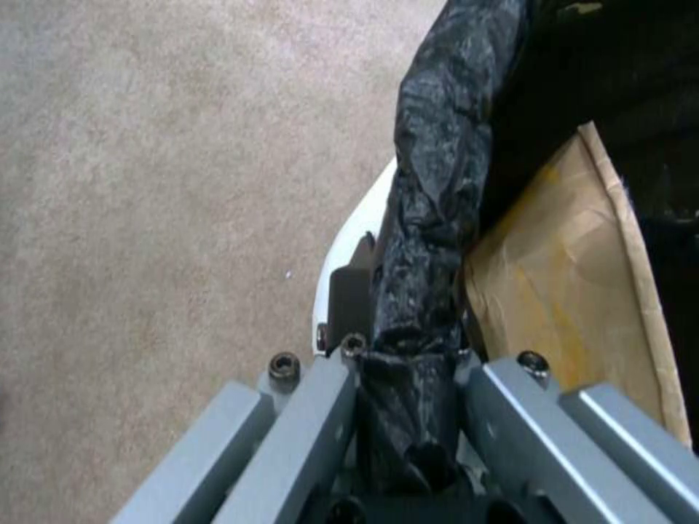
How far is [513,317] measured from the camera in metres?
0.162

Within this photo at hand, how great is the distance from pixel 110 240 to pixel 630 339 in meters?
0.480

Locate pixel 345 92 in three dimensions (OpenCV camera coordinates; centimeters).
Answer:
(-0.6, -21.6, 61.9)

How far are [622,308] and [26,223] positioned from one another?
1.763ft

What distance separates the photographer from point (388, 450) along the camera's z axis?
8.5 centimetres

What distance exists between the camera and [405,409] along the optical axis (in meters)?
0.085

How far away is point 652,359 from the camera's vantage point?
5.06 inches

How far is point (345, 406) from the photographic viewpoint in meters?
0.089

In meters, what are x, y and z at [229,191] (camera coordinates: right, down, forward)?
(-0.161, -0.068, 0.485)

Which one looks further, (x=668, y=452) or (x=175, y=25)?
(x=175, y=25)

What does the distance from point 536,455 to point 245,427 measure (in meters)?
0.063

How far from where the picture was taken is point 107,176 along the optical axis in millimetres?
445

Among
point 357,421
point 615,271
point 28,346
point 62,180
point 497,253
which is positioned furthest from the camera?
point 62,180

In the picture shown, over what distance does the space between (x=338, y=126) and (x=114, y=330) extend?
380mm

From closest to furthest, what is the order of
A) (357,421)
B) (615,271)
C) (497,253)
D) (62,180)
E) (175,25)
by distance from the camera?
(357,421)
(615,271)
(497,253)
(62,180)
(175,25)

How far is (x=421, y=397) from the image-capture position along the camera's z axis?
0.280ft

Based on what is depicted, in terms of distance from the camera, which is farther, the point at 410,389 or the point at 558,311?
the point at 558,311

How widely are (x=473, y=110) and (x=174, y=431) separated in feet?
1.236

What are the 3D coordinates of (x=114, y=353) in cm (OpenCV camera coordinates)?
(-24.8, 7.5, 37.6)

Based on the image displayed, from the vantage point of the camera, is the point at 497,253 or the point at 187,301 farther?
the point at 187,301

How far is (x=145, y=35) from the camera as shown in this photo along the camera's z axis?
544 millimetres

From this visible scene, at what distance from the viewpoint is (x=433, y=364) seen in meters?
0.089

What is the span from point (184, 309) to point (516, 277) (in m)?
0.367
